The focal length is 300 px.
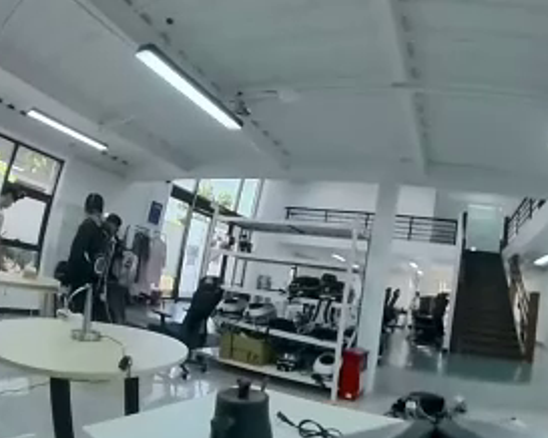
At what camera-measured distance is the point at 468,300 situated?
3.908m

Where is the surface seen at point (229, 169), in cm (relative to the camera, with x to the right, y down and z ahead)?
(-66.0, -71.9, 489.7)

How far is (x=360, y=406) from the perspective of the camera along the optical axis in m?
2.571

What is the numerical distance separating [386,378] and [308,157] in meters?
3.002

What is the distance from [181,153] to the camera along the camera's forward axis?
504.9 cm

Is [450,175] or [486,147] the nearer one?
[486,147]

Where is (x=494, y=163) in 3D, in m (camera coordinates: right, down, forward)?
(2.368, -0.740, 2.813)

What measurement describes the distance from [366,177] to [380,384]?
8.344 feet

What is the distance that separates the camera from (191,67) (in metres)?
2.914

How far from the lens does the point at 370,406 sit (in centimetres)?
255.0

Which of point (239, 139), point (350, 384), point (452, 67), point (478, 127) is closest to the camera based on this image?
point (452, 67)

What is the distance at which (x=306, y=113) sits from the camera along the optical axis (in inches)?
126.40

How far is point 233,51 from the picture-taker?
8.442 feet

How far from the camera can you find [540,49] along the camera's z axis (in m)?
1.364

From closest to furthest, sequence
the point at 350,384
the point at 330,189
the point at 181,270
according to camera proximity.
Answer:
the point at 350,384 → the point at 330,189 → the point at 181,270

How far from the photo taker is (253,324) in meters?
3.466

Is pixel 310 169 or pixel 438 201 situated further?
pixel 438 201

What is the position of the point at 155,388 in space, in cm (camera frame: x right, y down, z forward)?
(-125.9, 152.9, 289.5)

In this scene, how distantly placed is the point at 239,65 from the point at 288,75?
0.421 m

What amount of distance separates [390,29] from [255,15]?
3.192ft

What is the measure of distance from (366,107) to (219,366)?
132.23 inches

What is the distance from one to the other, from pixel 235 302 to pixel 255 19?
2951mm

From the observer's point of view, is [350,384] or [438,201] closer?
[350,384]
